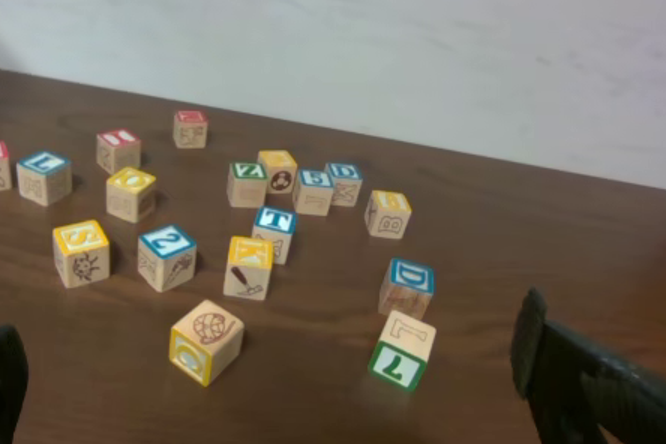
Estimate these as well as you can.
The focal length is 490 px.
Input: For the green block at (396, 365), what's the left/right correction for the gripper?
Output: Something like 7.7 cm right.
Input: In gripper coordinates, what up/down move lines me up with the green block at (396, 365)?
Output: Go 14.6 cm down.
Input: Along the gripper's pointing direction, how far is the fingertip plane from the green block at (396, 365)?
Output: I'd say 15.2 cm.
